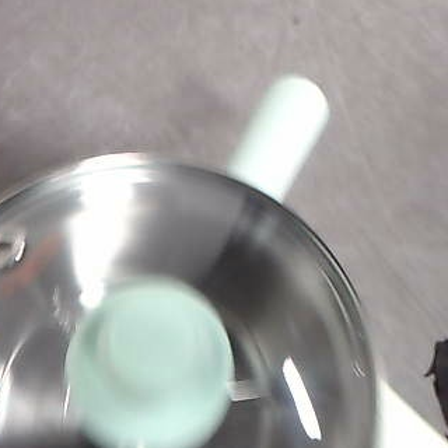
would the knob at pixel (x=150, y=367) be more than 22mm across Yes.
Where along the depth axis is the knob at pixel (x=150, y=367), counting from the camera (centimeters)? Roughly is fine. Roughly 17cm.
